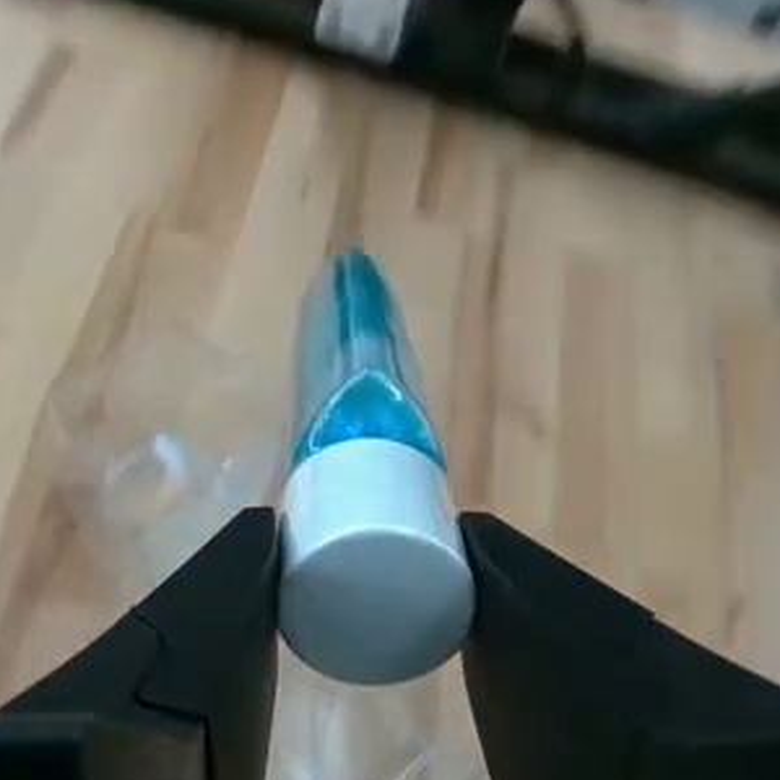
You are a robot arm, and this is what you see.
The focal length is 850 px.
Operator: the white cap how wide
(Unit: mm) Tell me briefly.
Robot: Around 20 mm, I'd say.
Operator: How much does the white cap measure along its longest side, in mm? Answer in a sentence.
Robot: It's about 28 mm long.
Operator: camera to the white cap distance pls
(Unit: mm) Tell me briefly.
Robot: About 90 mm from the camera.
